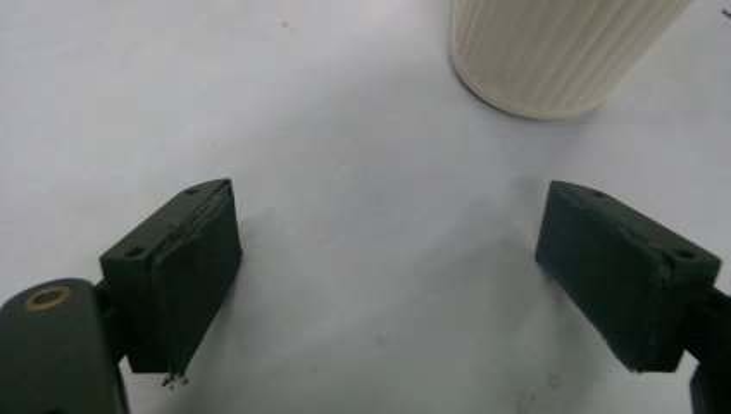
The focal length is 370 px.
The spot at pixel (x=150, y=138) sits 0.113 m from the camera.
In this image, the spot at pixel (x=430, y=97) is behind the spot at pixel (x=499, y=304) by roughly 0.028 m.
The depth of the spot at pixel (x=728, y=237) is 0.105 m.
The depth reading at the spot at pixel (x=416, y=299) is 0.096 m.
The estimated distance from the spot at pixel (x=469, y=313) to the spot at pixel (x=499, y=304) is 0.008 m.
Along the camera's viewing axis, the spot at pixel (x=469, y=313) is 0.095 m out.
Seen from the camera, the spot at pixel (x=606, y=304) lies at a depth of 0.069 m.
